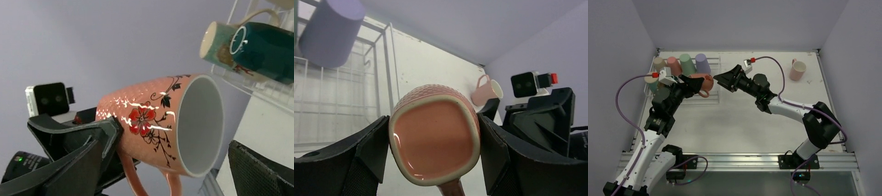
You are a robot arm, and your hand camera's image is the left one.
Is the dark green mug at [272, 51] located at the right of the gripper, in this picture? Yes.
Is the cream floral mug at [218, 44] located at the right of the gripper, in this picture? Yes.
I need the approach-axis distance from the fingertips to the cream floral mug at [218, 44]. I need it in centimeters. 29.4 centimeters.
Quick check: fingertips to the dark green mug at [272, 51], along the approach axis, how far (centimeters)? 22.5 centimeters.
